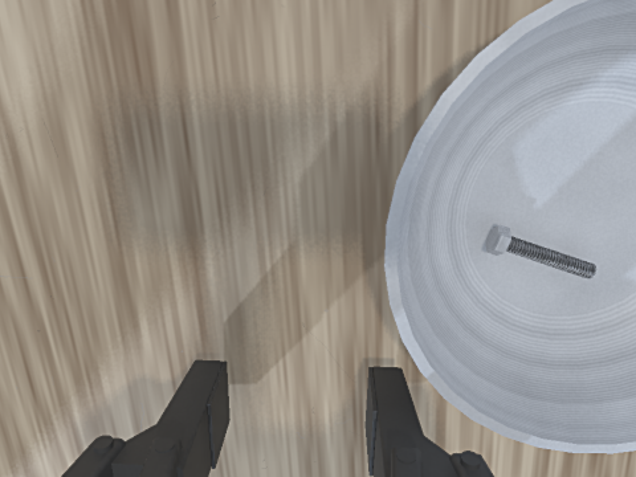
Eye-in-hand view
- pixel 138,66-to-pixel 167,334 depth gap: 2.5 cm
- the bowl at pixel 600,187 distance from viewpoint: 13.9 cm
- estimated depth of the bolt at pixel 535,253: 13.8 cm
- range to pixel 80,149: 14.0 cm
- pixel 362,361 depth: 16.1 cm
